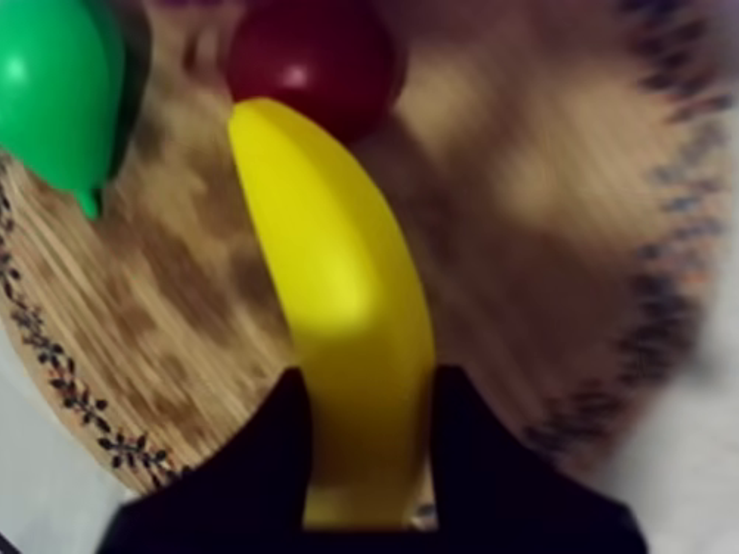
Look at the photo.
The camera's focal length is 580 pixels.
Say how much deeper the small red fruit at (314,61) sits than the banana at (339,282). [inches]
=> 0.9
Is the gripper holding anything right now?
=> Yes, a yellow banana that looks like a toy is between its dark jaws.
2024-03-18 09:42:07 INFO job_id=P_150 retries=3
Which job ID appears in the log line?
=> P_150
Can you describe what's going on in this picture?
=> A dark gripper is around a smooth yellow banana above a round, wood-patterned surface with a leafy border. A shiny dark red round object and a green object with a small pointed tip sit near the top. The surface beneath the round piece is pale.
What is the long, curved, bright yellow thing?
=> It is a banana, probably a plastic toy one.
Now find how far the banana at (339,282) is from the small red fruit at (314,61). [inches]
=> 2.3
